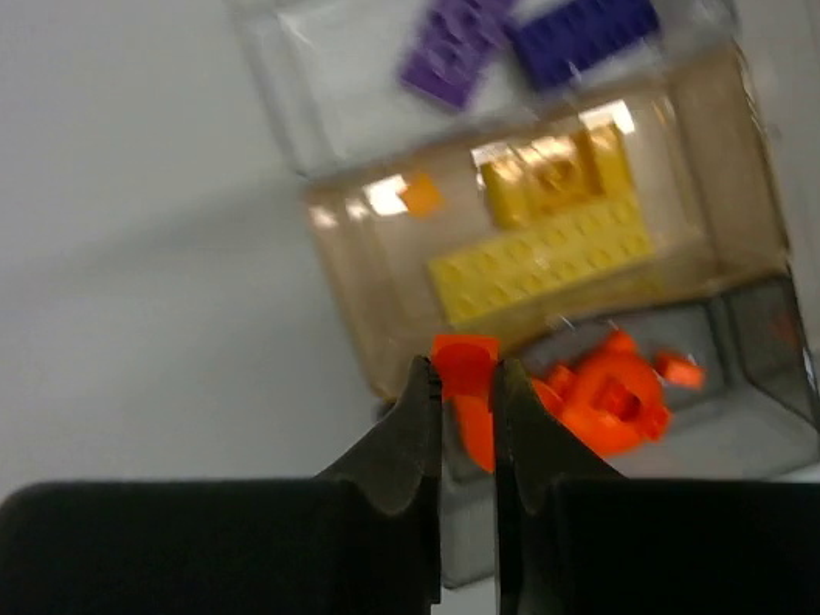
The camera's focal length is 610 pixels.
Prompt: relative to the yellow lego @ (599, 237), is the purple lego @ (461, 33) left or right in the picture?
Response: left

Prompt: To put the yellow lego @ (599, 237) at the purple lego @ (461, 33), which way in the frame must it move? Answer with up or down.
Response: up

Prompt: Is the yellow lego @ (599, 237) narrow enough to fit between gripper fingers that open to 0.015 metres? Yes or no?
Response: no

